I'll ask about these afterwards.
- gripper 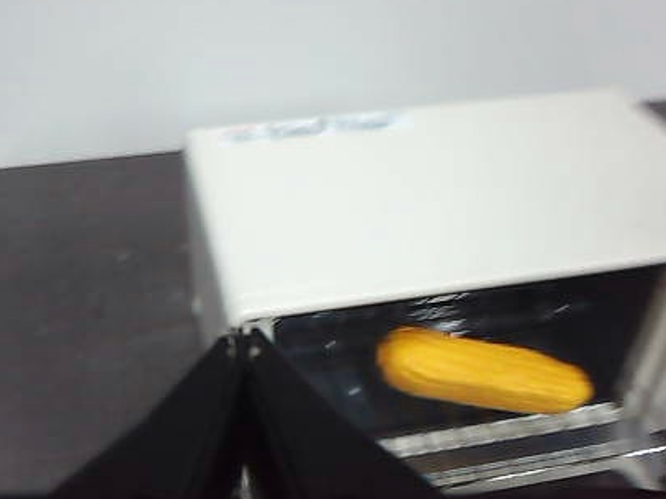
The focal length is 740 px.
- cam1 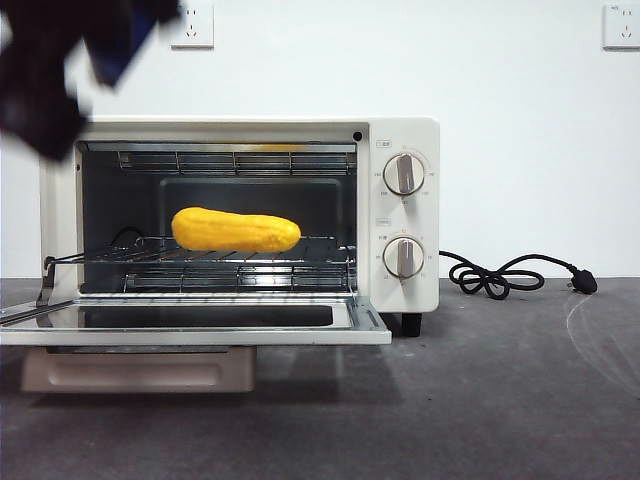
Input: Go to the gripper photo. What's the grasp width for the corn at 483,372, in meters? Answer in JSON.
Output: {"estimate_m": 0.042}
